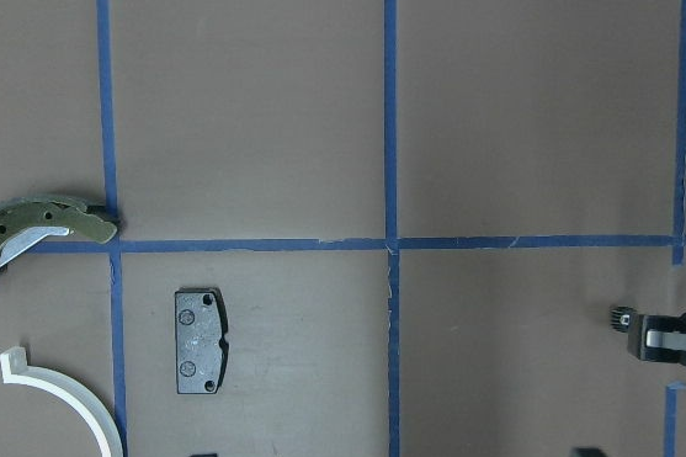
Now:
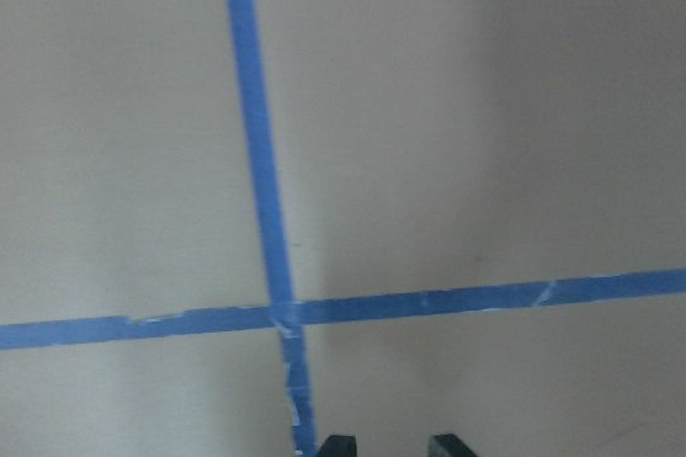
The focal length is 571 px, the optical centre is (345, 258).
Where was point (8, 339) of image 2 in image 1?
[259, 245]
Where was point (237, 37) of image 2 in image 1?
[382, 115]
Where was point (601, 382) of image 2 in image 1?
[538, 287]
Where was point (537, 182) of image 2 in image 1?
[512, 190]
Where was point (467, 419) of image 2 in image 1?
[473, 301]
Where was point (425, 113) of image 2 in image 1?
[463, 155]
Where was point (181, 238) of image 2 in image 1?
[346, 203]
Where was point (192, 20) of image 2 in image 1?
[363, 106]
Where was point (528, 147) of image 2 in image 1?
[509, 173]
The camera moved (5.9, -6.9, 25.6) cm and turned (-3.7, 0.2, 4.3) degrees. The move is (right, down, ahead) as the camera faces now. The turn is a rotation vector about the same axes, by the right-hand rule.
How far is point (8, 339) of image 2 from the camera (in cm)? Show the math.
Match in image 1: (259, 245)
Lens distortion: small
Corrected for the turn = (259, 245) rotated by (3.7, -0.2, -4.3) degrees = (255, 215)
Disparity in x = 255 - 8 = 247 px
Pixels from centre = 255 - 345 = -90 px
Depth = (focal length × move right - pixels from centre × move ahead) / disparity = (571 × 5.9 - (-90) × 25.6) / 247 = (3368.9 - (-2304)) / 247 = 5672.9 / 247 = 23.0 cm
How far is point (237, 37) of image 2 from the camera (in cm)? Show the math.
Match in image 1: (382, 115)
Lens distortion: small
Corrected for the turn = (382, 115) rotated by (3.7, -0.2, -4.3) degrees = (368, 73)
Disparity in x = 368 - 237 = 131 px
Pixels from centre = 368 - 345 = 23 px
Depth = (focal length × move right - pixels from centre × move ahead) / disparity = (571 × 5.9 - 23 × 25.6) / 131 = (3368.9 - 588.8) / 131 = 2780.1 / 131 = 21.2 cm
